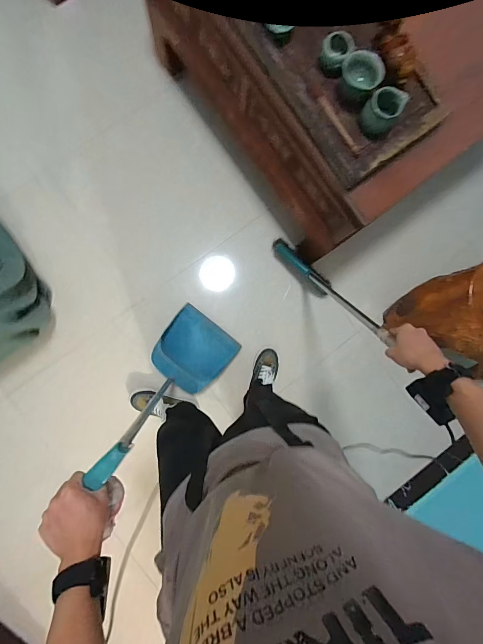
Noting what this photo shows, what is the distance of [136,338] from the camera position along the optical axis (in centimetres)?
119.7

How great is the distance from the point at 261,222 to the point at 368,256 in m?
0.539

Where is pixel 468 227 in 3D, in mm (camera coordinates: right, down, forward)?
(1034, -429, 1448)

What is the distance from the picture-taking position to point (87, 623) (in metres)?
0.335

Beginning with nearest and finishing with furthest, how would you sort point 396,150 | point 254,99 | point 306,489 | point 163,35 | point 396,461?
point 306,489 → point 396,150 → point 254,99 → point 163,35 → point 396,461

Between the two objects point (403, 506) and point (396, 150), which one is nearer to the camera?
point (396, 150)

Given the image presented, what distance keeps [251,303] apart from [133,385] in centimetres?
53.4

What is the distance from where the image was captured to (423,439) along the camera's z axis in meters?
1.052

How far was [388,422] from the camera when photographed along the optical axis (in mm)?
1128

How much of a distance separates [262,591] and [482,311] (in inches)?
41.90

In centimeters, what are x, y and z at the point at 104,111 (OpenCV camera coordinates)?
(-49.1, -75.7, 114.4)

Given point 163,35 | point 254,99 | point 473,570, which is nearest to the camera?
point 473,570

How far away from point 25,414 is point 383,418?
51.78 inches

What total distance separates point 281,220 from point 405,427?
0.859m

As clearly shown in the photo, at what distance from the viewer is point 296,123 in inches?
29.42

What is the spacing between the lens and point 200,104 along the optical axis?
3.697ft

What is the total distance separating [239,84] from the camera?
0.838 metres

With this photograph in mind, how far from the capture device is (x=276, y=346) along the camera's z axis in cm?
124.7

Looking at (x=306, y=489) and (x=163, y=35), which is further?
(x=163, y=35)

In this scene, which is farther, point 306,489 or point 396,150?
point 396,150

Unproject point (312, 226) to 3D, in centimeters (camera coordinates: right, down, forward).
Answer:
(22.5, -30.3, 100.6)

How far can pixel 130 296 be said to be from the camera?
1.198 metres

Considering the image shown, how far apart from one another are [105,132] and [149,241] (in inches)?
15.99
